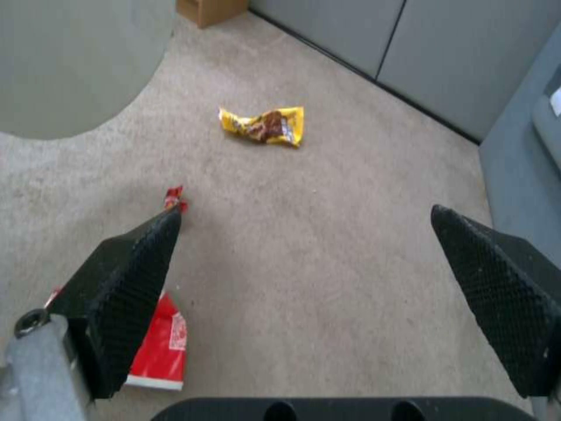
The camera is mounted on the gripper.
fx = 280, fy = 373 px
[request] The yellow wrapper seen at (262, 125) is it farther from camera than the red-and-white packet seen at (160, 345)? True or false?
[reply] True.
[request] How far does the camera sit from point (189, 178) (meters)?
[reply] 0.533 meters.
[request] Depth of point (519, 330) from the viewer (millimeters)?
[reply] 78 millimeters.
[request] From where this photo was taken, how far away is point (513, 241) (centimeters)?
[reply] 9.0 centimeters.
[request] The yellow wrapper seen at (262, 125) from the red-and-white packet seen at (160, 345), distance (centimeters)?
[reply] 42.3 centimeters.
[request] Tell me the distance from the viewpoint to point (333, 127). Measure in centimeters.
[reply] 79.7 centimeters.
